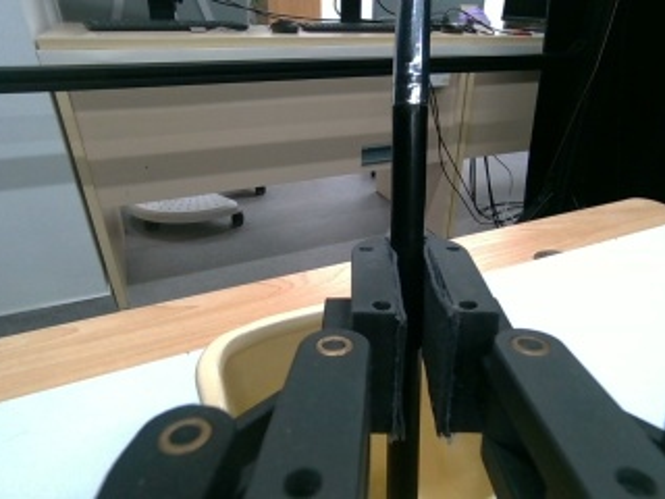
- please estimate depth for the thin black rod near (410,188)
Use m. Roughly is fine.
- around 0.10 metres
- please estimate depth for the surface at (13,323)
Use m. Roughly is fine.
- around 1.27 metres
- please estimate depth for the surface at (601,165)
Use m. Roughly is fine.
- around 1.35 metres
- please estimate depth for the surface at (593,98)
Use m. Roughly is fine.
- around 1.24 metres
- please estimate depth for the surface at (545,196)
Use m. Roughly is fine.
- around 1.41 metres
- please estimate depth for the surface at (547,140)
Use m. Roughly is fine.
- around 1.35 metres
